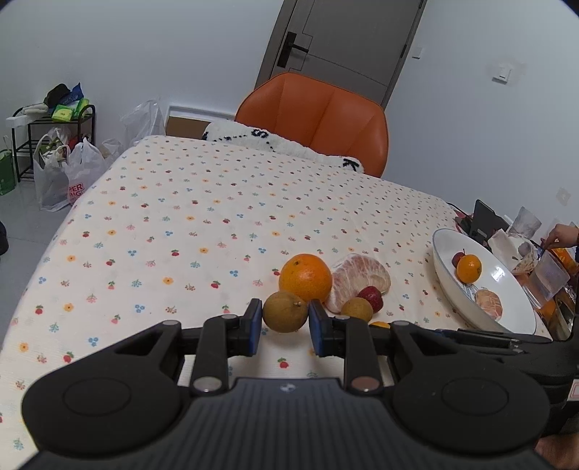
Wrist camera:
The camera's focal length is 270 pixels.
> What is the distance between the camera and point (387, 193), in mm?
roughly 512 millimeters
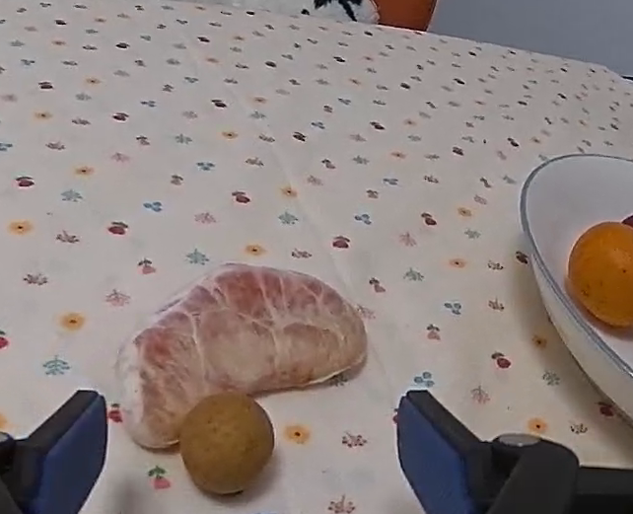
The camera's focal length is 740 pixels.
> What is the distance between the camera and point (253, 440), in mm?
roughly 188 millimeters
